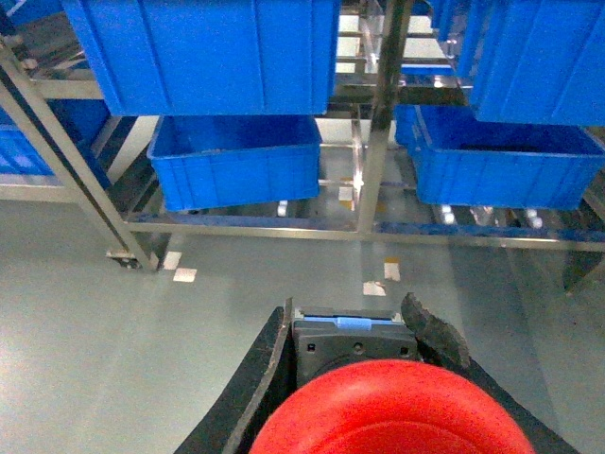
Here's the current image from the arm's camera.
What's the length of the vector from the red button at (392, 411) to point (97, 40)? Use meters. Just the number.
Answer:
0.576
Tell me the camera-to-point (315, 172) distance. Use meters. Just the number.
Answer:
1.012
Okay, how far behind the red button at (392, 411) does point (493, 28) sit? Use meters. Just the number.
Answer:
0.410
